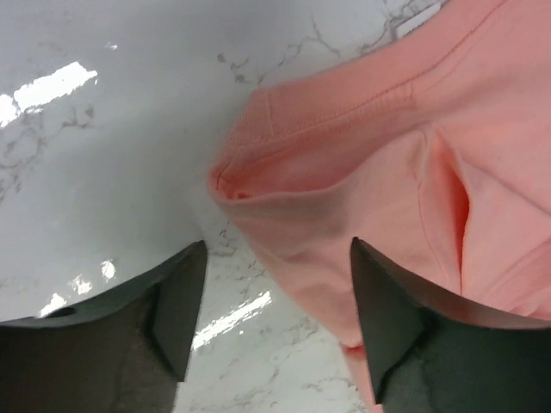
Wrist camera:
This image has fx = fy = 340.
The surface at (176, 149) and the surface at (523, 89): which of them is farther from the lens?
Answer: The surface at (523, 89)
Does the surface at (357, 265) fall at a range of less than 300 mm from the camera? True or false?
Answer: True
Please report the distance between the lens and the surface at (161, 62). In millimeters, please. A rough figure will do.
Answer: Roughly 121 mm
